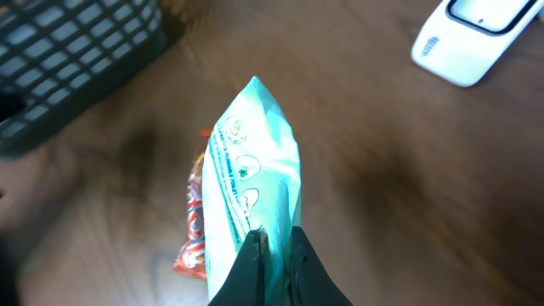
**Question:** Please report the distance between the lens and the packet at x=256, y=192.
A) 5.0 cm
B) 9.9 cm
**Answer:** B

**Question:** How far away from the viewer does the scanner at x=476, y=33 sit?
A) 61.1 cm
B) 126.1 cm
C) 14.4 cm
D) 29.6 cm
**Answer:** D

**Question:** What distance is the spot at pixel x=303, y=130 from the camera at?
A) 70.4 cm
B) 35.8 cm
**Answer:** B

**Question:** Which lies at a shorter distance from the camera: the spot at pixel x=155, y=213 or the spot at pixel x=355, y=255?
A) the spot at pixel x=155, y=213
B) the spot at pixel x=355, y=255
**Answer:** B

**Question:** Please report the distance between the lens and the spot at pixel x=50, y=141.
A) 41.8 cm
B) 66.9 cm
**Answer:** A

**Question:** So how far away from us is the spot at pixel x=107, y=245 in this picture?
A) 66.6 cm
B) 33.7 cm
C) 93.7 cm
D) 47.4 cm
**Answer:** B

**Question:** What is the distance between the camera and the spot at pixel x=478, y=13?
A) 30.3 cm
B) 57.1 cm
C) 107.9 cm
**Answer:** A

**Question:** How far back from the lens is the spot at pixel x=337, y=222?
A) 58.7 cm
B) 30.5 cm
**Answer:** B

